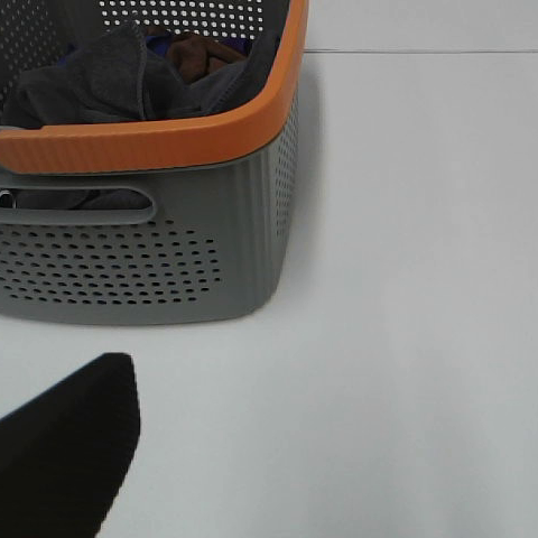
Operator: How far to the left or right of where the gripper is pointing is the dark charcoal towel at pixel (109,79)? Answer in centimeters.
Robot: Left: 17.8cm
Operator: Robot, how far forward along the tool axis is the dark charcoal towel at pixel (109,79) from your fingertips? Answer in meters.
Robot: 0.357m
